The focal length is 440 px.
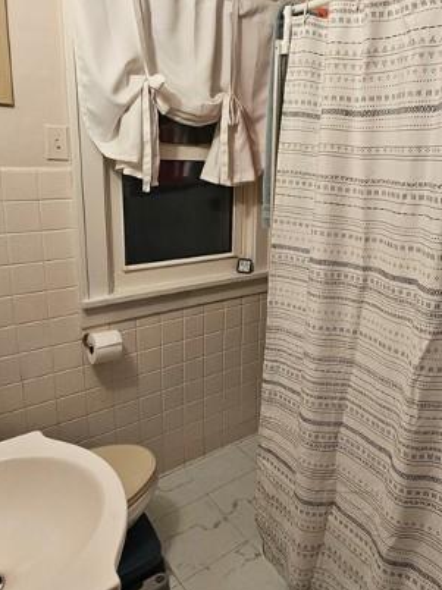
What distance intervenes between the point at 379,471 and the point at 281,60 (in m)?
1.29

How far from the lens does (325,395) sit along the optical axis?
128 cm

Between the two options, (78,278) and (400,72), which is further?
(78,278)

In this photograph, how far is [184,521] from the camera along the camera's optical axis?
6.25 feet

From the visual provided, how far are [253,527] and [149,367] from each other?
2.55 ft

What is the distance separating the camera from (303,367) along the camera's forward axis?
1354mm

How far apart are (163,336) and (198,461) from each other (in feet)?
2.28

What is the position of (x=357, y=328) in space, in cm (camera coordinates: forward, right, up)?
(120, 39, -9)

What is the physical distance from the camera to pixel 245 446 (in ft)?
7.46

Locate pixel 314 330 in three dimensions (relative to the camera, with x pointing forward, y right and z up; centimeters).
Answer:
(125, 28, -10)

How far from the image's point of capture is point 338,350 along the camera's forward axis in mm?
1248

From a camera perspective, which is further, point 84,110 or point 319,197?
point 84,110

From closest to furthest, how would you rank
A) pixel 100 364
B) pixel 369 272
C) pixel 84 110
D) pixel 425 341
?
pixel 425 341, pixel 369 272, pixel 84 110, pixel 100 364

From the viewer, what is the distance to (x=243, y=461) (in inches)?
86.1

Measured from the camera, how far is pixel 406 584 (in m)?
1.15

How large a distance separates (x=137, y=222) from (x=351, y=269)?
3.00 feet

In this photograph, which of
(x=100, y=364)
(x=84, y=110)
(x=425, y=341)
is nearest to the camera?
(x=425, y=341)

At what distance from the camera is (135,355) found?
6.06 ft

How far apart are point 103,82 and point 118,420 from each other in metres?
1.27

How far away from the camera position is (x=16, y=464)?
3.31 feet

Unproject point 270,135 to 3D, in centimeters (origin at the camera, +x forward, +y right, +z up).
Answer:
(152, 18, 57)

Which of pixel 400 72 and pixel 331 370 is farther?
pixel 331 370

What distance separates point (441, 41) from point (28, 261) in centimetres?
136
